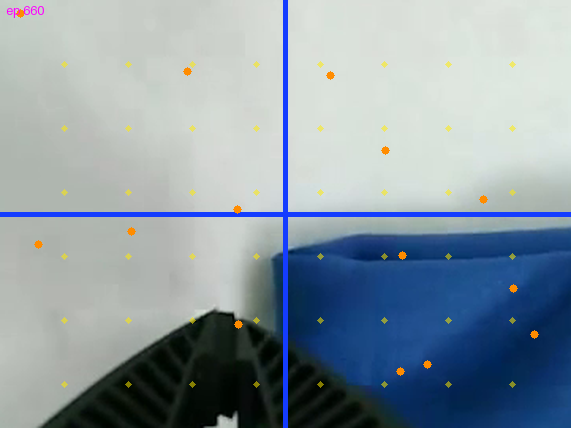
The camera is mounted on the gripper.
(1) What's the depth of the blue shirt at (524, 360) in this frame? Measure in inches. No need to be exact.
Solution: Somewhere near 5in.
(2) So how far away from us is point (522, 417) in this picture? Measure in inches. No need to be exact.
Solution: It's roughly 5in from the lens.
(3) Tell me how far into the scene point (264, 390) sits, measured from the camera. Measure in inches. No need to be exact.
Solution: Maybe 4in.
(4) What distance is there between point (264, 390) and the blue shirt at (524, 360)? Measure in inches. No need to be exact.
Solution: I'd say 2in.
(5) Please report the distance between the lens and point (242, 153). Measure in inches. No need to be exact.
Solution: Maybe 5in.
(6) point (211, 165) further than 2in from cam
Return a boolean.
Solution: True
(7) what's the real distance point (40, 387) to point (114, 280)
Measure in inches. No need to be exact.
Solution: roughly 1in
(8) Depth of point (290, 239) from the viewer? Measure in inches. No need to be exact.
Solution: About 5in.
